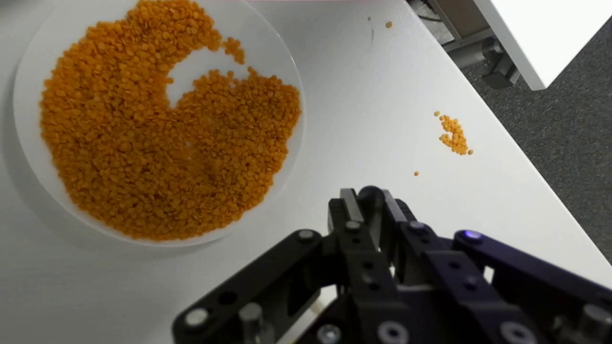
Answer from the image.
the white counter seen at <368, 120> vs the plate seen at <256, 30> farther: white counter
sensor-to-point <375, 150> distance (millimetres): 291
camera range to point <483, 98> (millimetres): 1411
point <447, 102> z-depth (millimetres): 306
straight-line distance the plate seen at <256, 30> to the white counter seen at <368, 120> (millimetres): 118
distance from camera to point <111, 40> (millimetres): 222
